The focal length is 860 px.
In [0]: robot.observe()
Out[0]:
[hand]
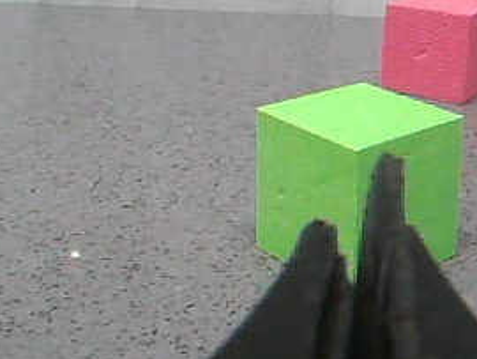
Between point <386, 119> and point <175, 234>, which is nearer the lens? point <386, 119>
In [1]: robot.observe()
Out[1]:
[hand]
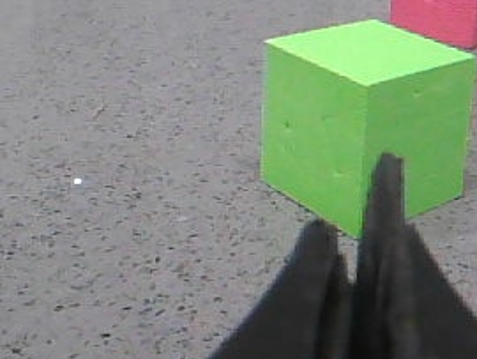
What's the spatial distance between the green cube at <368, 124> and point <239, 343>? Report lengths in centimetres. 22.0 centimetres
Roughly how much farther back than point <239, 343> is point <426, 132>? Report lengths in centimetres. 23.3 centimetres
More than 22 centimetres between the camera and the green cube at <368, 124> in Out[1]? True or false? true
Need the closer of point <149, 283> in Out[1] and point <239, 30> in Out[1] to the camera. point <149, 283> in Out[1]
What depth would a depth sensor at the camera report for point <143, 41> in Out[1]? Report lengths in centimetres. 53.0 centimetres
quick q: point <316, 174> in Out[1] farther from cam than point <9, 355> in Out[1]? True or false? true
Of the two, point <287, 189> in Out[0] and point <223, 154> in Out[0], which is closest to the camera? point <287, 189> in Out[0]
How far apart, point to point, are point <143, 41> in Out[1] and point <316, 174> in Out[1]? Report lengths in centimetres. 23.2 centimetres
